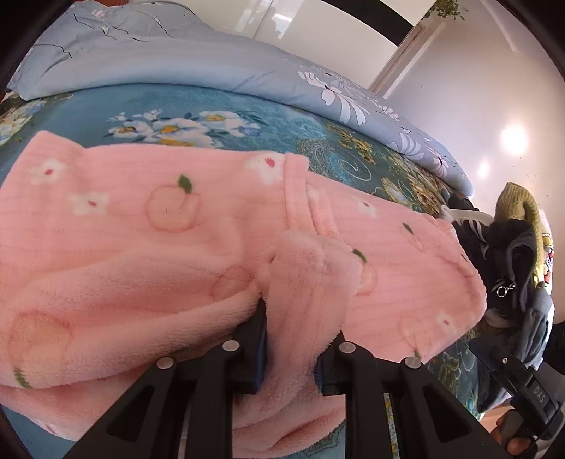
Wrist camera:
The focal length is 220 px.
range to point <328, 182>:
20.8 centimeters.
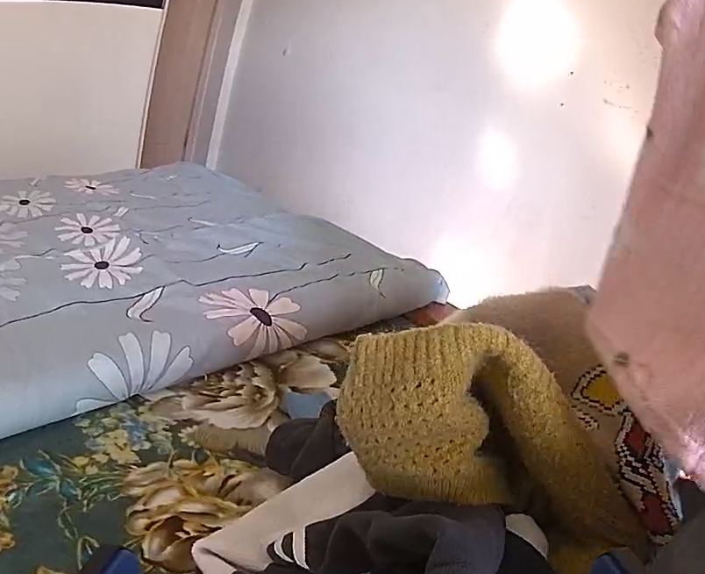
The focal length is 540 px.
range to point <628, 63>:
159.9 centimeters.
